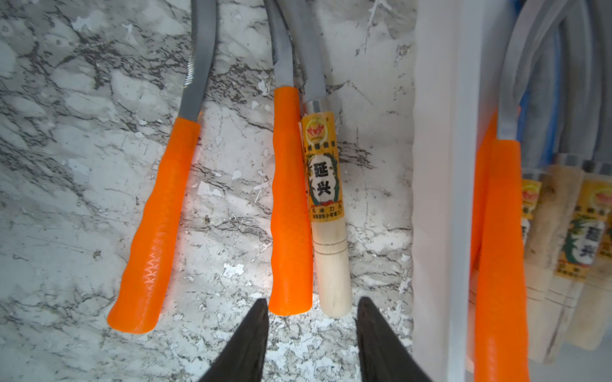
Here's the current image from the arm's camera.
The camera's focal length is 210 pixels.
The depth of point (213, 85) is 14.4 cm.
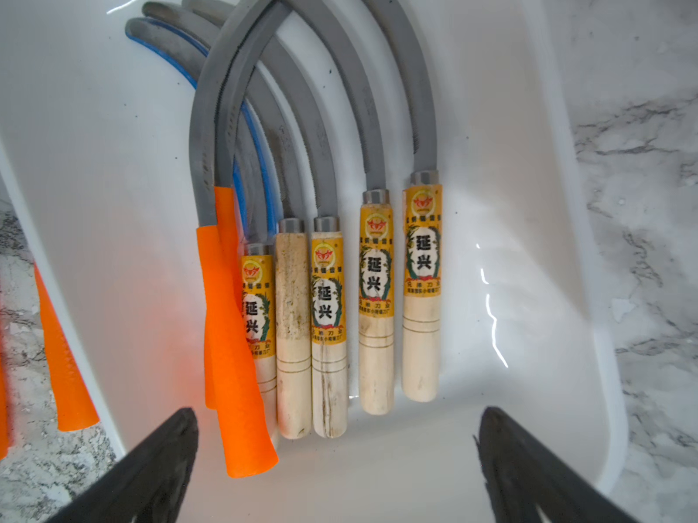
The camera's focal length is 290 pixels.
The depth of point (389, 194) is 19.4 cm.
